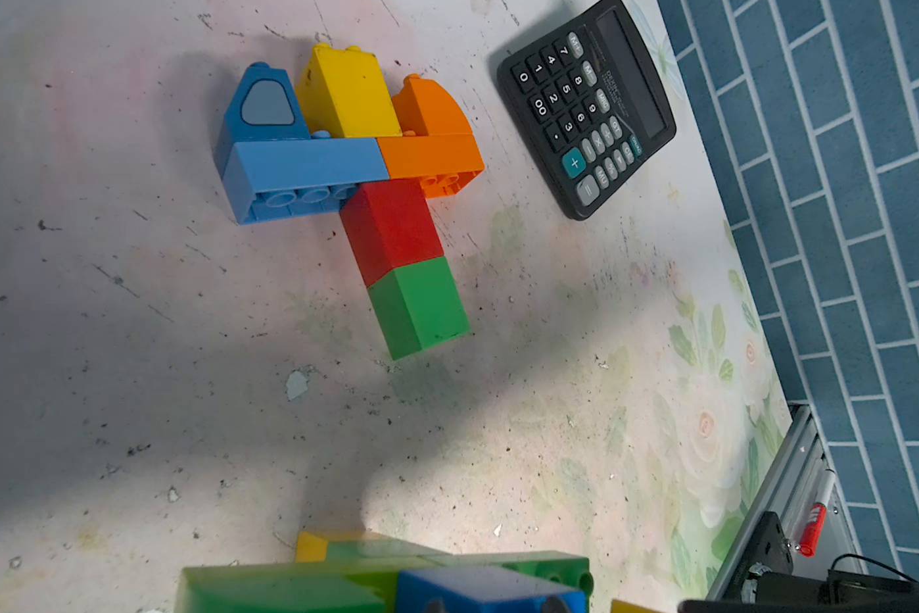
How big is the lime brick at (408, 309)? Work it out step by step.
True size ≈ 4.3 cm
Edges: (378, 320), (458, 292)
Size in the image = √((458 - 378)² + (320 - 292)²) = 85 px
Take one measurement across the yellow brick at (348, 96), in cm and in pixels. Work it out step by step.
True size ≈ 4.2 cm
Edges: (348, 47), (348, 137)
Size in the image = 137 - 47 = 90 px
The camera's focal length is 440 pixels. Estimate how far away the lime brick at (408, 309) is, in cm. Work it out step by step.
Depth = focal length · true size / size in the image = 440 · 4.3 / 85 = 22.3 cm
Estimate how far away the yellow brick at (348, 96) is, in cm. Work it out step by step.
Depth = focal length · true size / size in the image = 440 · 4.2 / 90 = 20.5 cm
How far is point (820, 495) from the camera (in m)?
0.56
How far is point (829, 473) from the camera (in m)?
0.59
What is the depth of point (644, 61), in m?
0.37
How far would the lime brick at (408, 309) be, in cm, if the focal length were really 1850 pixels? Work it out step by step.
Depth = focal length · true size / size in the image = 1850 · 4.3 / 85 = 93.6 cm
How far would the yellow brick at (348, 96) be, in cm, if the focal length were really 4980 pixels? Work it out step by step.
Depth = focal length · true size / size in the image = 4980 · 4.2 / 90 = 232.4 cm
